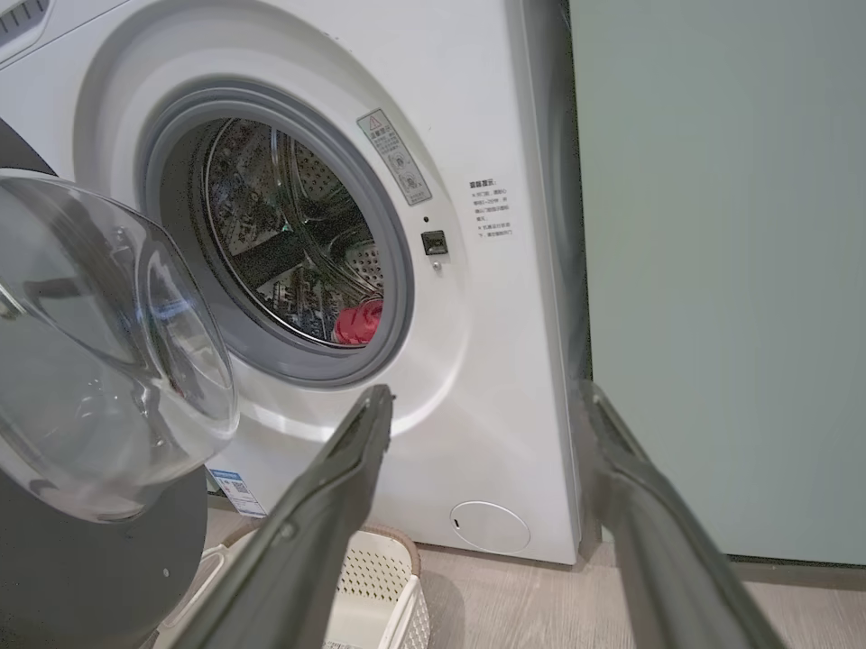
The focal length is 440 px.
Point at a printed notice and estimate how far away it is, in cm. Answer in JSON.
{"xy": [375, 124], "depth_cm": 36.9}
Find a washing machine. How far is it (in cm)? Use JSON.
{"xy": [336, 136], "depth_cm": 38.6}
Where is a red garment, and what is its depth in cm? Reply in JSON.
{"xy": [359, 318], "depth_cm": 62.8}
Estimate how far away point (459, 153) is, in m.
0.35
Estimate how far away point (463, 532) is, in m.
0.62
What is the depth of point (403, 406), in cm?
54.1
